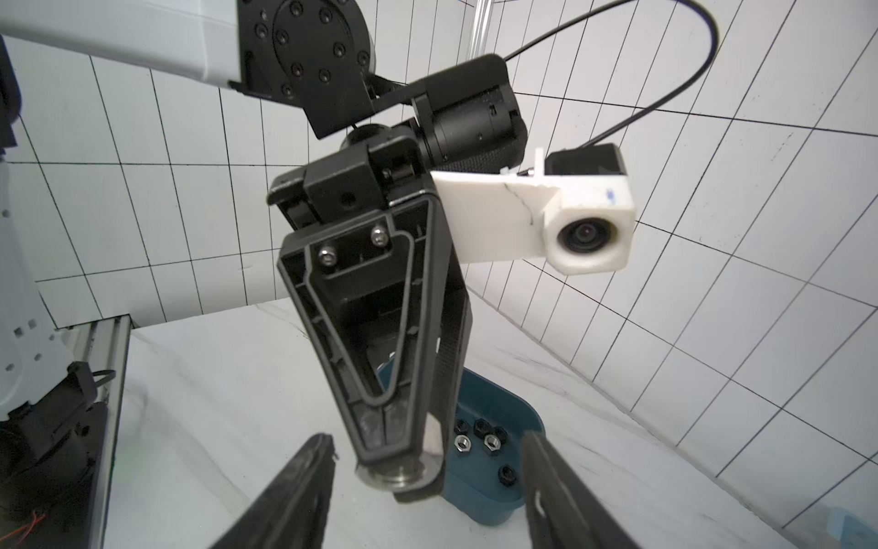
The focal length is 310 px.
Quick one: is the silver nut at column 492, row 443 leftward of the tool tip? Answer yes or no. No.
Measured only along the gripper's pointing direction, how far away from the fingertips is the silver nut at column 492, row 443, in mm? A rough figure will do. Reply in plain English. To be level with the silver nut at column 492, row 443, the gripper must still advance 250 mm.
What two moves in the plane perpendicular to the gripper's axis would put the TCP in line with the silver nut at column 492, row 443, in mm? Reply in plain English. The alignment correction needed for the silver nut at column 492, row 443 in the gripper frame is 97 mm right and 334 mm down.
